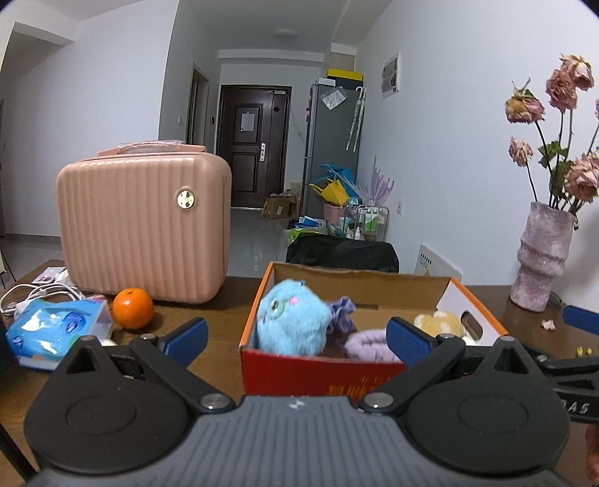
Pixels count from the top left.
Between the surface at (x=261, y=209) and the surface at (x=208, y=113), how far is it? No need to be exact.
182 cm or so.
What's the camera's distance to the surface at (x=526, y=177)? No need to be exact.
Roughly 70 cm from the viewpoint.
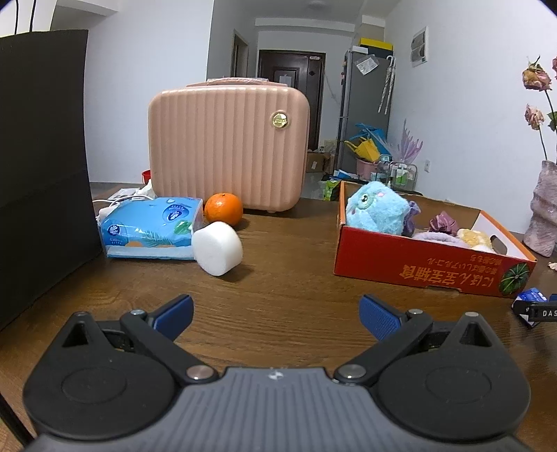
Between the surface at (x=142, y=69) and the surface at (x=278, y=210), how far is it? No need to be exact.
290 cm or so.
What's the camera's distance to the surface at (x=226, y=127)? No need to be exact.
Roughly 42 cm from the viewpoint.
